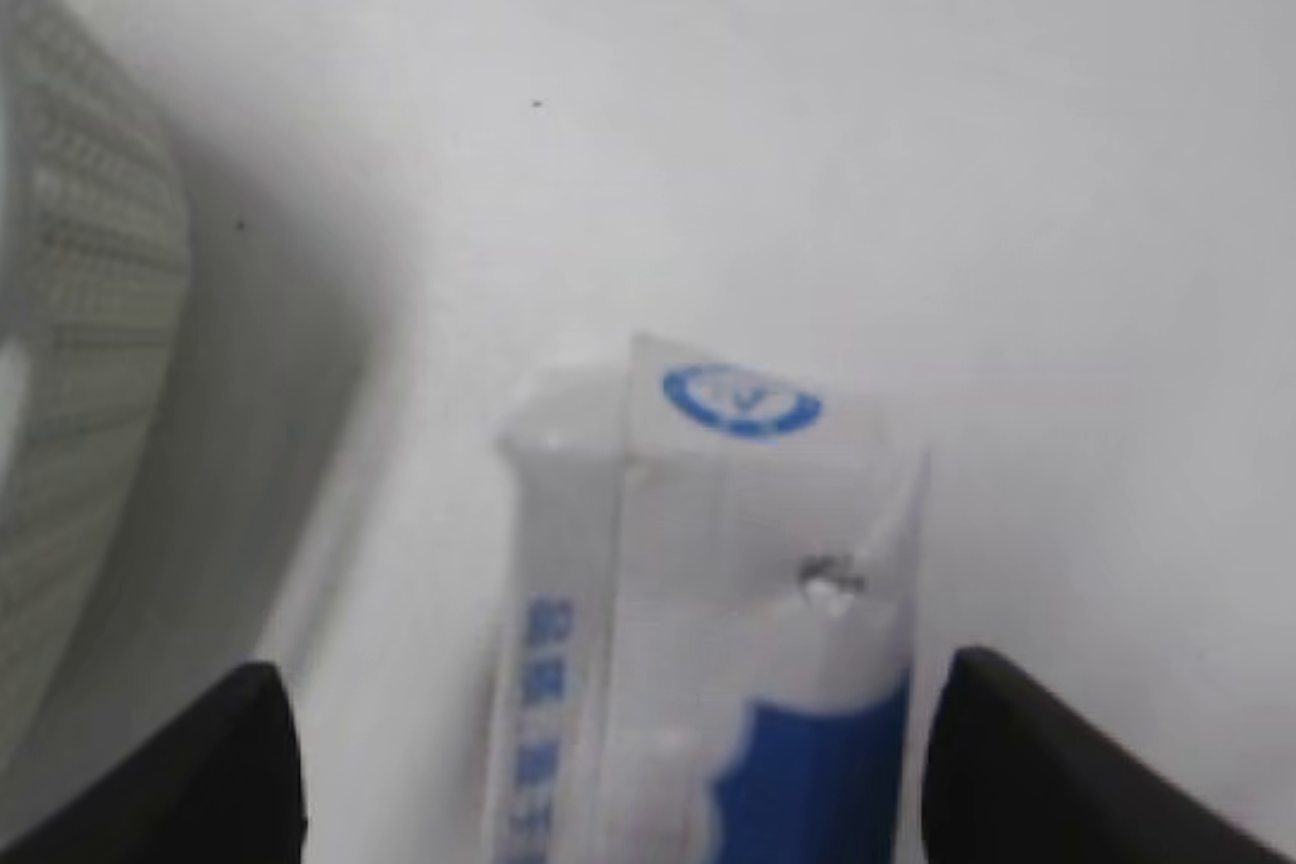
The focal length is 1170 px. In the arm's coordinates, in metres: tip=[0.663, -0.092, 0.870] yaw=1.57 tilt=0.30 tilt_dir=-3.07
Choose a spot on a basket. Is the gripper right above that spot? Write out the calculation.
Basket: at (27, 409)
Where the gripper would land: (620, 604)
Error right in the picture ≈ -0.063 m
Error up in the picture ≈ 0.036 m
Picture right, in the arm's axes = (cos(yaw), sin(yaw)) = (cos(1.57), sin(1.57)) = (0.001, 1.000)
Picture up, in the arm's axes = (-sin(yaw), cos(yaw)) = (-1.000, 0.001)
Move = error right × picture right + error up × picture up = -0.063 × (0.001, 1.000) + 0.036 × (-1.000, 0.001) = (-0.036, -0.063) m
Goal = tip + move = (0.663, -0.092) + (-0.036, -0.063) = (0.627, -0.155) m
Distance to move = √((-0.036)² + (-0.063)²) = 0.073 m
Lined up (within 0.02 m)? 0.073 ≥ 0.02, so no
